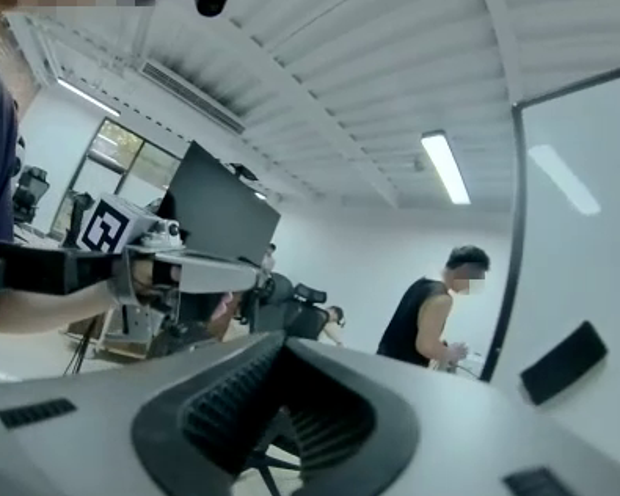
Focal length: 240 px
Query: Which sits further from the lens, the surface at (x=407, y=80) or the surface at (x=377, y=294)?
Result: The surface at (x=377, y=294)
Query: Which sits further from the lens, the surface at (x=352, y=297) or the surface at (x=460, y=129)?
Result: The surface at (x=352, y=297)
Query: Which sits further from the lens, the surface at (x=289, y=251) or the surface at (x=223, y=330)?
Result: The surface at (x=289, y=251)
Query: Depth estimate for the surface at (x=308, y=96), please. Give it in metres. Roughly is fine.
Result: About 2.1 meters
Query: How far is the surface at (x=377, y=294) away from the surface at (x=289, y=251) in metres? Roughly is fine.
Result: About 2.0 meters
